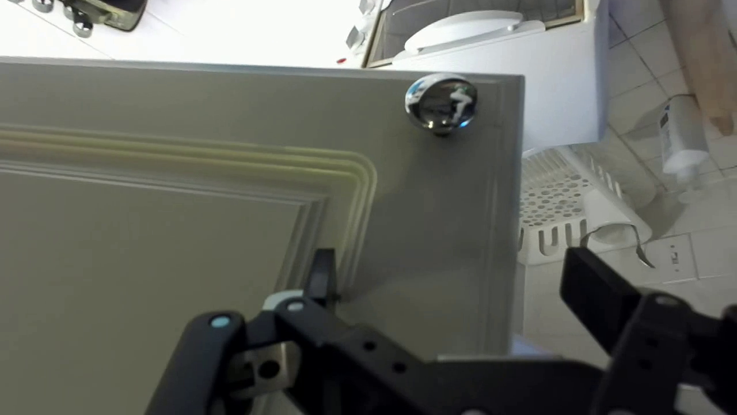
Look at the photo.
How far is the point at x=235, y=325 from where the picture was taken? In metres, please. Return JSON.
=> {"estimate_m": 0.107}
In this image, which is closer: the point at x=355, y=40 or the point at x=606, y=282? Return JSON.
=> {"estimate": "point at x=606, y=282"}
What distance is the point at x=611, y=177 from the camera at? In metres, please. Return JSON.
=> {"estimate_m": 0.874}
From this vantage point, how far off is the point at x=441, y=22? In metres, please. Return JSON.
=> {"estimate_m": 0.524}
In this photo, does the point at x=578, y=352 lie less than 2.1 m from the point the shot was taken from? Return JSON.
=> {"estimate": true}
Along the viewing direction, how far away is the point at x=558, y=219? In metres, please. Return JSON.
=> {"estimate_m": 1.057}
